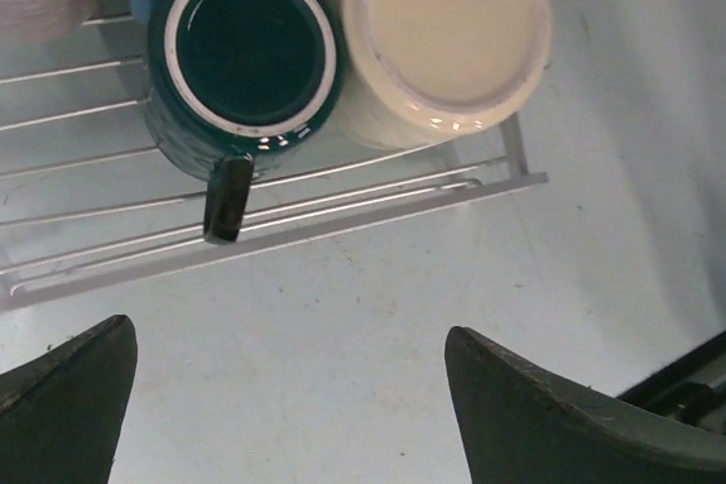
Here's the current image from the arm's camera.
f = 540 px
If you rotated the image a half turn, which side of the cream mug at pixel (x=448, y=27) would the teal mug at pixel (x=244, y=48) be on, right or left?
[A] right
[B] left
A
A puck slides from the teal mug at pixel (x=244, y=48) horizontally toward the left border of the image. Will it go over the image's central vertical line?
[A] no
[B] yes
A
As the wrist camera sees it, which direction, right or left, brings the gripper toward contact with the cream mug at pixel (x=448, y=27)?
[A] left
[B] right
B
